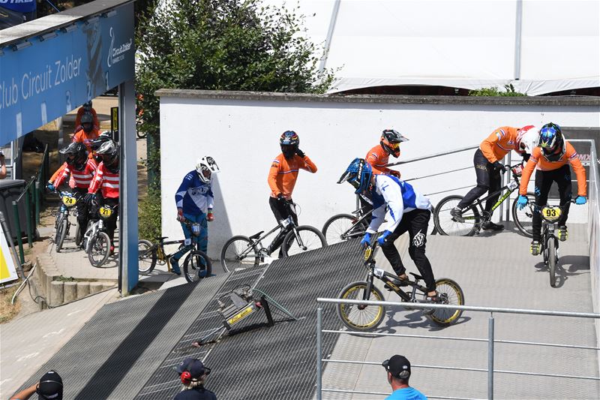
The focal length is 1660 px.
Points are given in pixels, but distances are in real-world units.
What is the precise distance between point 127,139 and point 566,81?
42.3 feet

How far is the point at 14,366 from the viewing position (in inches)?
852

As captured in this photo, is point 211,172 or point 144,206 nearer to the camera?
point 211,172

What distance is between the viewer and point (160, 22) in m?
29.5

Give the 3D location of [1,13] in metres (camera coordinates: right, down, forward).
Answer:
(-6.64, -4.16, 36.97)

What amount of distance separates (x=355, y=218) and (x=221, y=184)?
367 cm

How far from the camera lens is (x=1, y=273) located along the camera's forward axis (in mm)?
24131

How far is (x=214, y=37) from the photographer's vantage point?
29.0 m

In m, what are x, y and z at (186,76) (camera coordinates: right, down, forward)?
(-1.95, -2.11, 28.40)

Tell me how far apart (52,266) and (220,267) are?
273cm

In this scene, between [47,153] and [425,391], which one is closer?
[425,391]

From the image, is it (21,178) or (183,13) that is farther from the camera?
(21,178)

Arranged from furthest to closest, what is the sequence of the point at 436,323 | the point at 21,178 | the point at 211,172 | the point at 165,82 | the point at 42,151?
the point at 42,151
the point at 21,178
the point at 165,82
the point at 211,172
the point at 436,323

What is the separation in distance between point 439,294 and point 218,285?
5.76 metres

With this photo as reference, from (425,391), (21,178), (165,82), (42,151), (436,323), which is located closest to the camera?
(425,391)

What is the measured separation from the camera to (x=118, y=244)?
2859 centimetres

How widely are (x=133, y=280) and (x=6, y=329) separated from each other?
6.61ft

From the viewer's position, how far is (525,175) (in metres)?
20.2

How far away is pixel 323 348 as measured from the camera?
694 inches

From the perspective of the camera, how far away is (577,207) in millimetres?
25867

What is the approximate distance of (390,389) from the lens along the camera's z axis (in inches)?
614

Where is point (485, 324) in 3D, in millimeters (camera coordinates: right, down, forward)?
(2030, 1362, 18140)

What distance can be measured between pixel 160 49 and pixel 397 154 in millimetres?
7945
